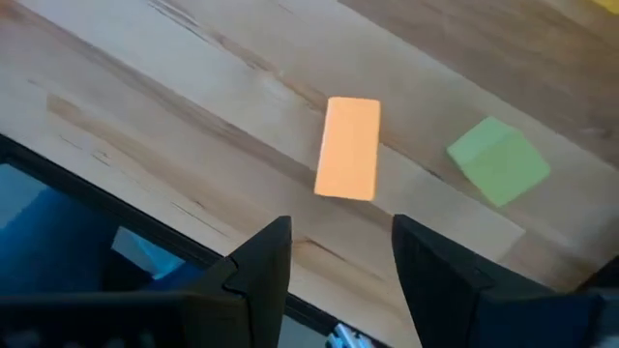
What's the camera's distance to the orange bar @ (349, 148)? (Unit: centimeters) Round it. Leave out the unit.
15

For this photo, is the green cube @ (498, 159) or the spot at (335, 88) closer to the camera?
green cube @ (498, 159)

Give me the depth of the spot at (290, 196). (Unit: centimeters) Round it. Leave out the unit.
21

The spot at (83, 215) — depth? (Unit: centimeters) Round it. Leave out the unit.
24

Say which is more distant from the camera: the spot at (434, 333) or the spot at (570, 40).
spot at (570, 40)

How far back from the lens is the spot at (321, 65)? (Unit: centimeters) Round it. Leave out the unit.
18

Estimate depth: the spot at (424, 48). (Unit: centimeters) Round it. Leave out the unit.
16

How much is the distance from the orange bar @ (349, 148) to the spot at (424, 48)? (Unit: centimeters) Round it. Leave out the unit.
7

